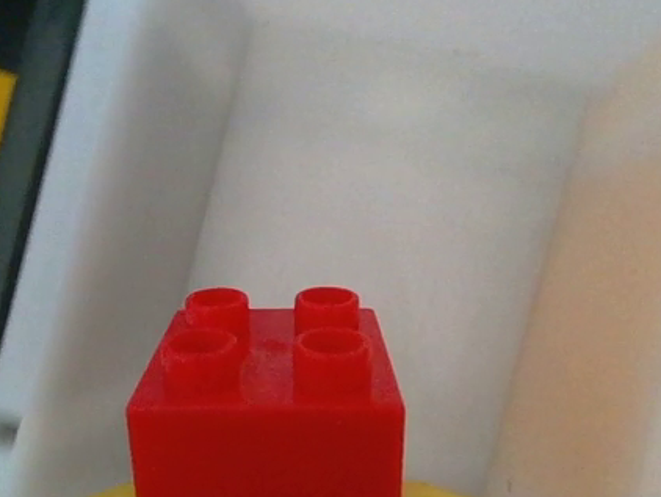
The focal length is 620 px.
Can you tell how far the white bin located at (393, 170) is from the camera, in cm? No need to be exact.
Close to 18 centimetres.
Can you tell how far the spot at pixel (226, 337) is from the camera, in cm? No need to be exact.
Close to 7 centimetres.
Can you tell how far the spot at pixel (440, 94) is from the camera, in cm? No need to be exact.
Close to 18 centimetres.
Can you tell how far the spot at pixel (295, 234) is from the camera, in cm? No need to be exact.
Close to 18 centimetres.
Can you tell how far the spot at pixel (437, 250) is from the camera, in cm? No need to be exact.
Close to 18 centimetres.
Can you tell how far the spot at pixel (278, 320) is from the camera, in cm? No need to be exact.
Close to 9 centimetres.
